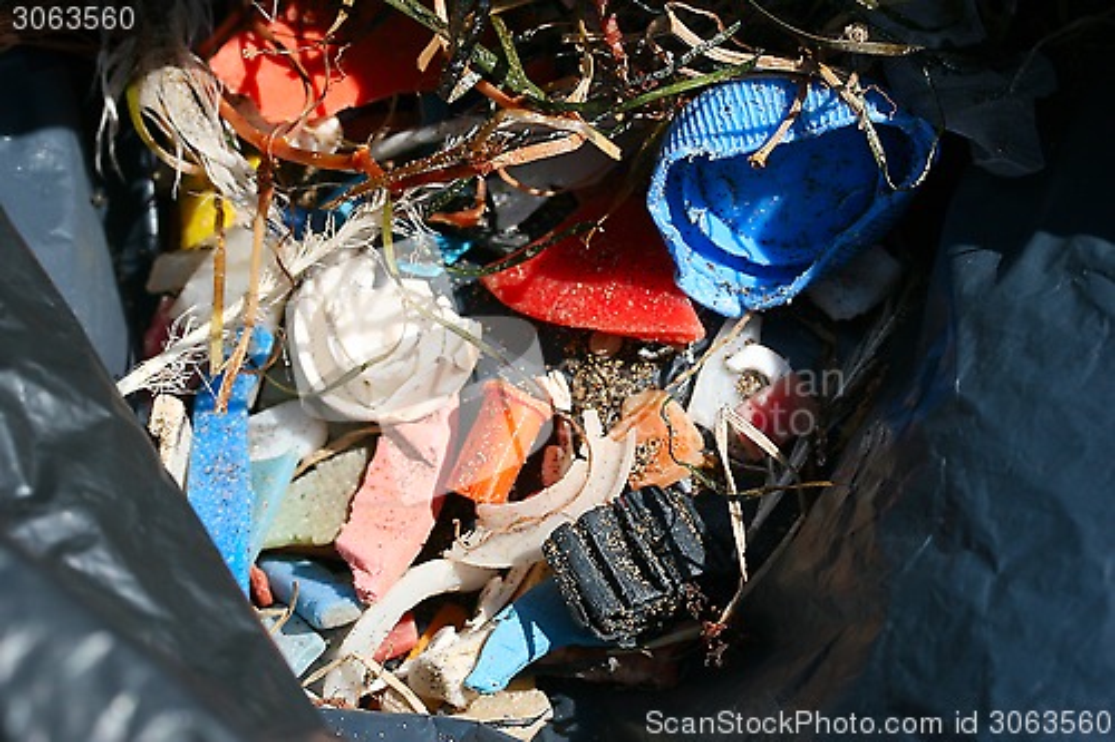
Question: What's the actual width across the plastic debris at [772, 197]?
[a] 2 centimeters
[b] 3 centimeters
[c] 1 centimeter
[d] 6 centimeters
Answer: b

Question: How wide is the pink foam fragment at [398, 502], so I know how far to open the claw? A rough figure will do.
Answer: 1 centimeter

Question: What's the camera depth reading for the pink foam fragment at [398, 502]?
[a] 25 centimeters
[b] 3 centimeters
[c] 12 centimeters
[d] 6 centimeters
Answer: a

